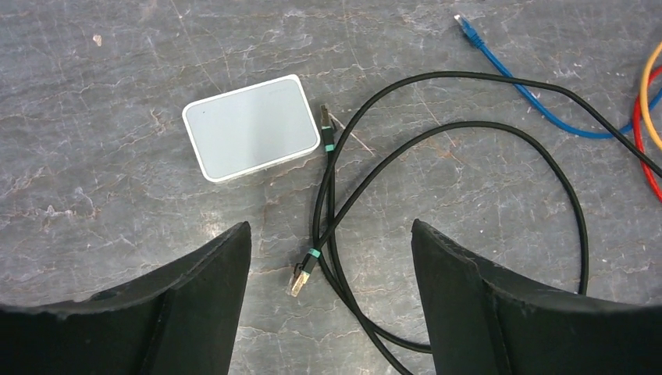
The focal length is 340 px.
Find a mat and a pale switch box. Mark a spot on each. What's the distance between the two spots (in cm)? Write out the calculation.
Mat: pixel (94, 195), depth ~ 28.0 cm
Pale switch box: pixel (250, 129), depth ~ 28.7 cm
Gap in the image plane ~ 14.1 cm
Depth gap = 28.7 - 28.0 = 0.7 cm
Total distance = sqrt(gap in the image plane**2 + depth gap**2) = sqrt(14.1**2 + 0.7**2) = 14.1 cm
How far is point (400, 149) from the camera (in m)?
0.324
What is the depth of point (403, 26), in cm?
34.8
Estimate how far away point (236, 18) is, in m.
0.313
